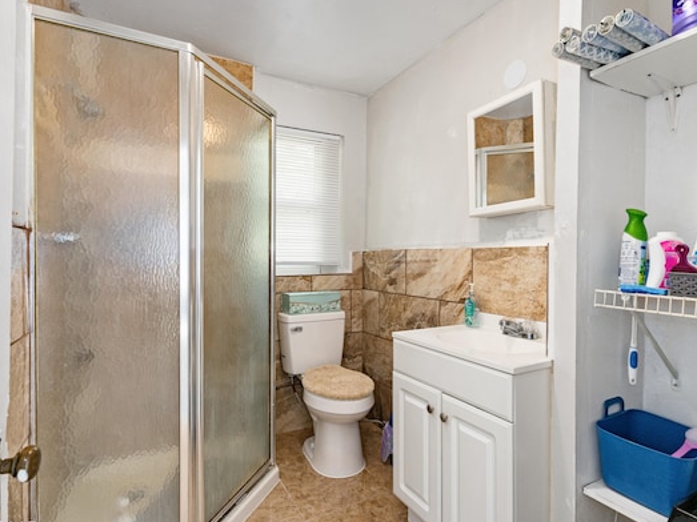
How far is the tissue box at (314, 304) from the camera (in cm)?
252.1
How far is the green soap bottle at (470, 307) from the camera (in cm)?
190.6
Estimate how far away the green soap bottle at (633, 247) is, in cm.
115.3
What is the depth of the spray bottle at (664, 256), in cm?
108.8
